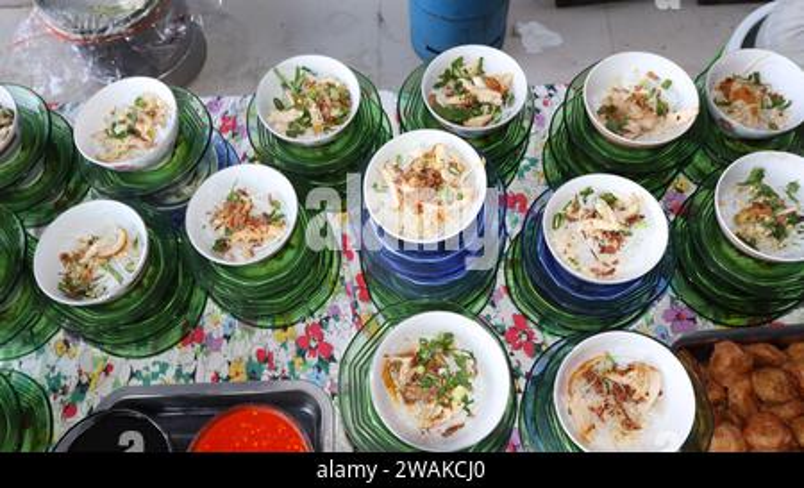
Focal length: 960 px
Give me the range from the camera to the black tray at pixel column 224, row 397. Measure in metres. Number only. Answer: 0.955
Depth estimate for the white ceramic bowl at pixel column 667, row 406, please. Measure in metres. Number only. Answer: 0.868
Range to the surface at column 595, row 404 in metres? Number only. Answer: 0.873
What is the depth value of the fried snack at pixel column 767, row 433 in metres? Number only. Answer: 0.886
How far from the stacked green plate at pixel column 547, row 415 is the black tray at pixel column 224, row 397 in metres? Number only. Answer: 0.317
is the surface at column 586, row 102 further away than 2 m from cam
(yes/no) Answer: no
